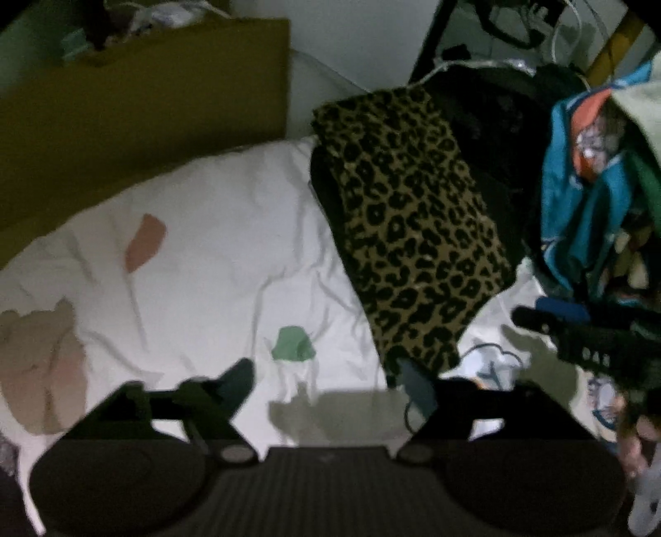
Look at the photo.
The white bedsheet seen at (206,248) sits 34.1 cm from the camera.
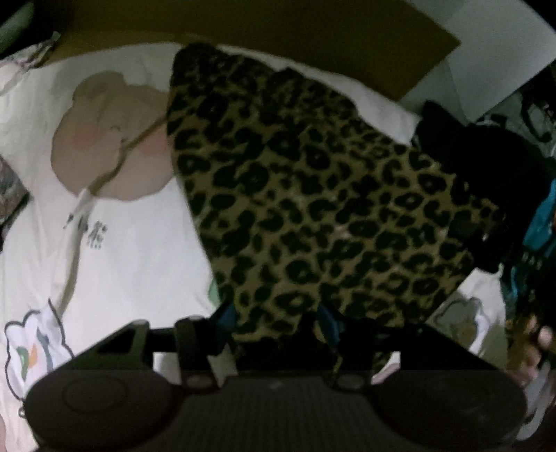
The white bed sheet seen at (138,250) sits 19.1 cm from the camera.
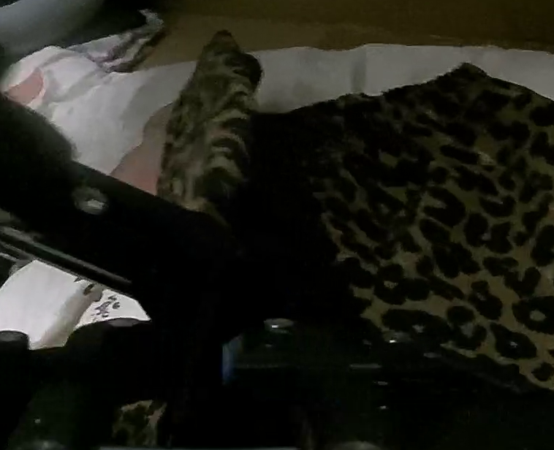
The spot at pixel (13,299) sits 43.6 cm from the camera.
